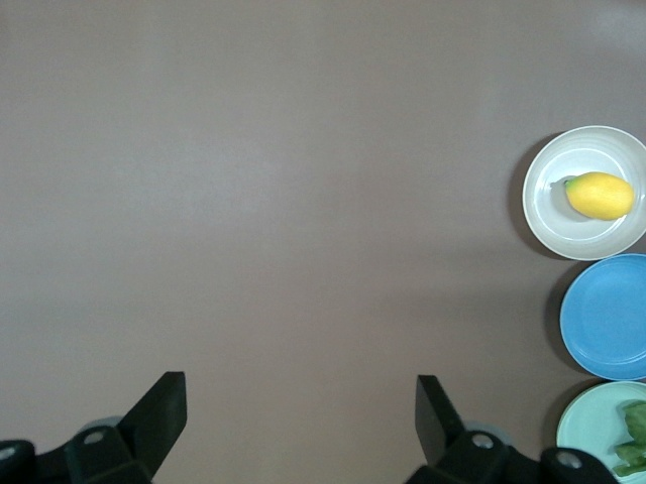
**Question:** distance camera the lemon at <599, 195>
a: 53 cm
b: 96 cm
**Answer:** a

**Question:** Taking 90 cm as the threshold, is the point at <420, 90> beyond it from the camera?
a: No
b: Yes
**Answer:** a

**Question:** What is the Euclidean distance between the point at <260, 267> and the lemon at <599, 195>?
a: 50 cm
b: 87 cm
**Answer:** a

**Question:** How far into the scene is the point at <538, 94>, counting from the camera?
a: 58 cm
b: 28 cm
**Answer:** a

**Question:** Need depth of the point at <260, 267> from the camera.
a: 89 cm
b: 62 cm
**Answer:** b

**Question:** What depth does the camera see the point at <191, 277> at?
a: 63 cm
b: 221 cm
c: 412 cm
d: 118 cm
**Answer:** a

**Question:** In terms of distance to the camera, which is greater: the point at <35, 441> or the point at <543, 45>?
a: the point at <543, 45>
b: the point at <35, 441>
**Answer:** b

